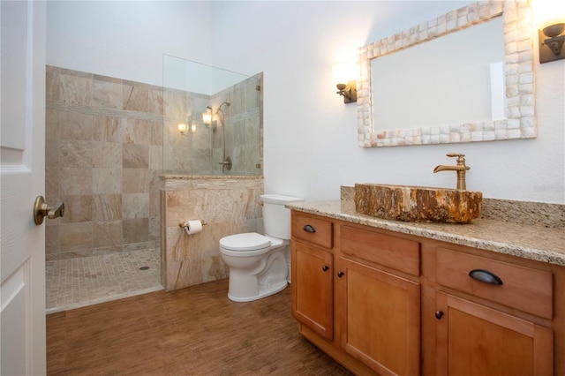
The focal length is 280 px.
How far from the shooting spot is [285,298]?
2.38 meters

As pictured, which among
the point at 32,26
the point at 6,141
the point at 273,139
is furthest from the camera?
the point at 273,139

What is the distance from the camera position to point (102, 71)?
3.37m

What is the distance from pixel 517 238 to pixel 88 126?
396 centimetres

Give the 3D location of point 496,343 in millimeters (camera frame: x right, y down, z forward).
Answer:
(688, 501, 912)

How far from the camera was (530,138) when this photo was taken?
1275 millimetres

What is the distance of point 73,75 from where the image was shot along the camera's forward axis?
3.21m

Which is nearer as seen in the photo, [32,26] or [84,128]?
[32,26]

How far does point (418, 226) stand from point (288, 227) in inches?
56.0

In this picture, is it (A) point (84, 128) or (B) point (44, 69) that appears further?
(A) point (84, 128)

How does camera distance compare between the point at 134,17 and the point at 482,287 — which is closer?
the point at 482,287

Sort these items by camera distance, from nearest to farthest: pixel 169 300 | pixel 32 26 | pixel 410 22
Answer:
1. pixel 32 26
2. pixel 410 22
3. pixel 169 300

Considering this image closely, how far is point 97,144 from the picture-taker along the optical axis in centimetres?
337

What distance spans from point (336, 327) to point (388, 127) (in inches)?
48.5

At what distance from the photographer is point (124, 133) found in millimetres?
3521

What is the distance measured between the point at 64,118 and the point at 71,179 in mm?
683

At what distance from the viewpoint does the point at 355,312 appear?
4.52ft

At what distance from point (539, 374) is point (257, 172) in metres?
2.60

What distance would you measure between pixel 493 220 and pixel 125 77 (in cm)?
396

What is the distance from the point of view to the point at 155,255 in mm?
3492

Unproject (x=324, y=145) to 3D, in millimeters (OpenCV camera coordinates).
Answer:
(340, -347, 2301)

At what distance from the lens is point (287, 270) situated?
2672 mm

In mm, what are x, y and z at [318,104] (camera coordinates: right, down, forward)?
(295, -689, 2344)
